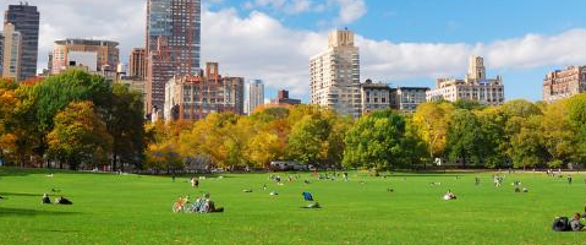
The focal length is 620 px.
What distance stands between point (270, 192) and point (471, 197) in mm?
15738

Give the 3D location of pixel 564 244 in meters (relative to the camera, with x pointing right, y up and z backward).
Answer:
(8.17, -3.66, -18.72)

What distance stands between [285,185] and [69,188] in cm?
2260

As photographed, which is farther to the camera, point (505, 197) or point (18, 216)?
point (505, 197)

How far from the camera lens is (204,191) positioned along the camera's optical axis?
53.4 meters

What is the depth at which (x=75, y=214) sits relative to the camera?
28.0 metres

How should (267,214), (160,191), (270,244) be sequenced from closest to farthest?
(270,244), (267,214), (160,191)

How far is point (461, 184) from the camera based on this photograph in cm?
6921

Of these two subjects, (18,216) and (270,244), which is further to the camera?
(18,216)

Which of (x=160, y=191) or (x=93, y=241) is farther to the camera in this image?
(x=160, y=191)

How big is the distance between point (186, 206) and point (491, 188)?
3825 centimetres

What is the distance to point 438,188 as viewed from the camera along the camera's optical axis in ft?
199

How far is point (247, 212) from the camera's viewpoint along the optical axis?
102ft

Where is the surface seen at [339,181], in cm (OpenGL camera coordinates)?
(584, -744, -7782)

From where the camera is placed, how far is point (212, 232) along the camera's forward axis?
71.3 feet

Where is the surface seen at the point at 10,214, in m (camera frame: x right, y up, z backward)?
(-12.43, -4.06, -27.18)

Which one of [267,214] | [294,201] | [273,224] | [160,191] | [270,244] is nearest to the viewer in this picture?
[270,244]

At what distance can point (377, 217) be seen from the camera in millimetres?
28490

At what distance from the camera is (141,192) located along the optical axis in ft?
166

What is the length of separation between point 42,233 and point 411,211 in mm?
18545

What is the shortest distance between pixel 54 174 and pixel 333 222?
194 feet

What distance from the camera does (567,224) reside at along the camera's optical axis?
2277 cm

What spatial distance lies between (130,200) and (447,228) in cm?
2419
